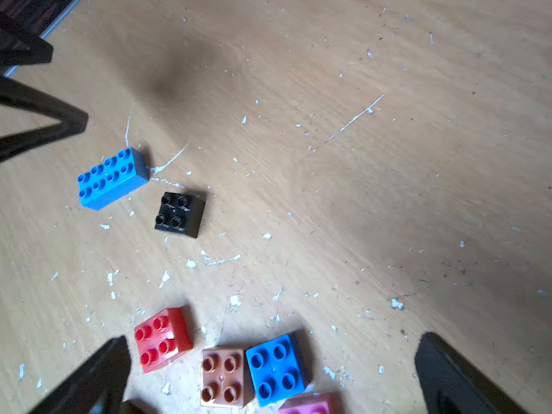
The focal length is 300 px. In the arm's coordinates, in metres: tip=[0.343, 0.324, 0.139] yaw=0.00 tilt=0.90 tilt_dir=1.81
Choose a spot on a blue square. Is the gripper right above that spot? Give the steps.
Blue square: at (277, 368)
Spot straight below the gripper: (318, 333)
Gap right in the picture: about -0.025 m
Gap up in the picture: about -0.019 m
Picture right, in the arm's axes = (cos(yaw), sin(yaw)) = (cos(0.00), sin(0.00)) = (1.000, 0.000)
Picture up, in the arm's axes = (-sin(yaw), cos(yaw)) = (0.000, 1.000)
Move = gap right * picture right + gap up * picture up = -0.025 * (1.000, 0.000) + (-0.019) * (0.000, 1.000) = (-0.025, -0.019) m
New position = tip + move = (0.343, 0.324) + (-0.025, -0.019) = (0.318, 0.305) m
Distance to move = sqrt((-0.025)^2 + (-0.019)^2) = 0.031 m
Lined up (within 0.02 m)? 0.031 >= 0.02, so no
